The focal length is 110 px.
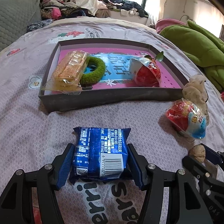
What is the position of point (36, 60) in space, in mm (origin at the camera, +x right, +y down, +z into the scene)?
(-193, -141, 203)

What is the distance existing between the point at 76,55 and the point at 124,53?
0.171 m

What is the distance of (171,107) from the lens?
144 mm

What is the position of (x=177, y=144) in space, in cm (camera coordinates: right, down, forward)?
(9.6, 4.5, 12.7)

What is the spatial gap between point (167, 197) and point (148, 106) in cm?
13.6

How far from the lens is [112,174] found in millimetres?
85

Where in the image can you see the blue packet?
(100, 153)

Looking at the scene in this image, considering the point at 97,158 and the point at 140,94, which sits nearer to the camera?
the point at 97,158

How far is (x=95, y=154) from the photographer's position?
0.093 metres

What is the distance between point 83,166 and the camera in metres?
0.085

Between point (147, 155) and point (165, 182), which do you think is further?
point (147, 155)

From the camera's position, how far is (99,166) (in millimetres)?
86

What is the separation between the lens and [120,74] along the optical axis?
206 millimetres

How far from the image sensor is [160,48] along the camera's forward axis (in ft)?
1.268

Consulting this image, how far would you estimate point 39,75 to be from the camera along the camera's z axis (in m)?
0.167

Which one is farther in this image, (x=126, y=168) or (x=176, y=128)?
(x=176, y=128)

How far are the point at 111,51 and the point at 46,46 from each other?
0.222m

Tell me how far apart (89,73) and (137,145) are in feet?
0.432
